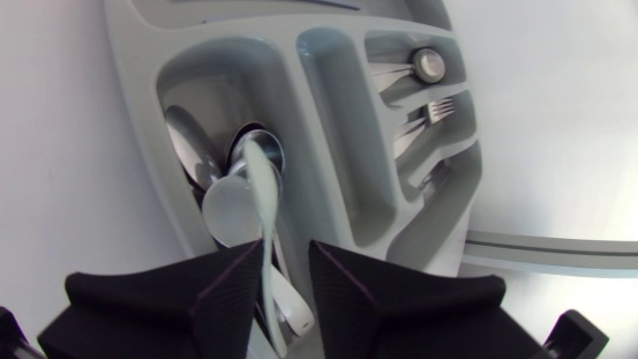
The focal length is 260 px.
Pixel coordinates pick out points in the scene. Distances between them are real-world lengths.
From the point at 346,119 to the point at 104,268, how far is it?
15.5 cm

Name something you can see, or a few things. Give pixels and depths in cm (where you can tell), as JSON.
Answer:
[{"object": "grey plastic drawer tray", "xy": [323, 98], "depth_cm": 15.6}, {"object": "pale spoon", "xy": [260, 196]}]

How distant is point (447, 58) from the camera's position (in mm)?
283

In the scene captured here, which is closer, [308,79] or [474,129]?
[308,79]

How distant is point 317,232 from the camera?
138 mm

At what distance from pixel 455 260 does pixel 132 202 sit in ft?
1.60

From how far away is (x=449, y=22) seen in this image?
0.26m

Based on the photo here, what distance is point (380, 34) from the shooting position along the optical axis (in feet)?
0.51

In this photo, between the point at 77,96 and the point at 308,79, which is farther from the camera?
the point at 308,79

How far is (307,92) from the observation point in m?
0.12

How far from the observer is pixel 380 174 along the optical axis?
0.16 meters

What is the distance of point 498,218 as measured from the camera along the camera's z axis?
0.64 meters

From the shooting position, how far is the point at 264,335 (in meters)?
0.12

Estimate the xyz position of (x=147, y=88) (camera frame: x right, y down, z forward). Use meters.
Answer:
(-0.060, -0.033, 0.075)

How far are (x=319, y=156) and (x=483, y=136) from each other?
606mm

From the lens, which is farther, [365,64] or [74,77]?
[365,64]

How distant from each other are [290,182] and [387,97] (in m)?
0.14

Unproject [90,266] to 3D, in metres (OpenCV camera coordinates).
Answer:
(-0.103, 0.041, 0.081)
